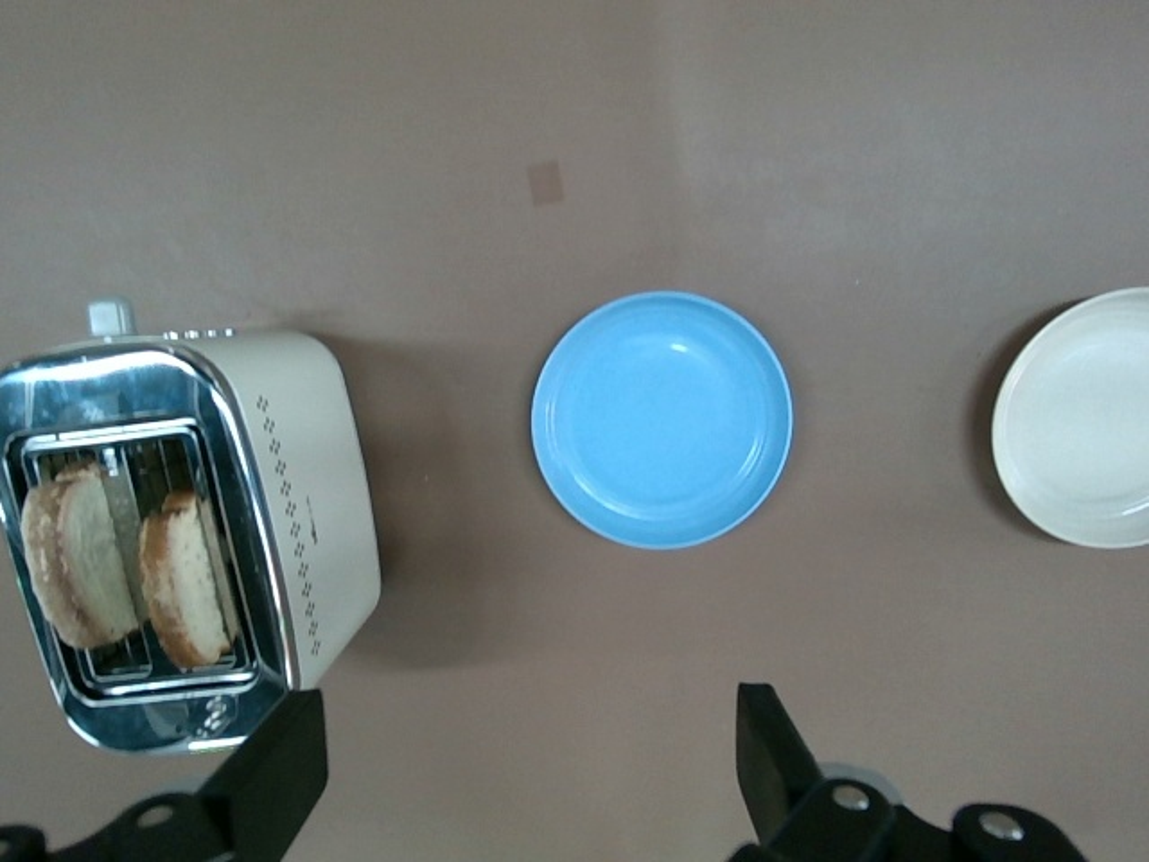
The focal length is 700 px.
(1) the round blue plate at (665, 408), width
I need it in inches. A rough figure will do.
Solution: 8
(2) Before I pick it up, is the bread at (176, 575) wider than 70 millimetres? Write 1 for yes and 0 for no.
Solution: 0
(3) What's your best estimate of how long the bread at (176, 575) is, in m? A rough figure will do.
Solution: 0.09
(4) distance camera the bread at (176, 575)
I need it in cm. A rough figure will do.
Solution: 37
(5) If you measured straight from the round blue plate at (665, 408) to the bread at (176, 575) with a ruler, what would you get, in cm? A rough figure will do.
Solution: 35
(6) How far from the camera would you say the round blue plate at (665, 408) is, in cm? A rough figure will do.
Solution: 55
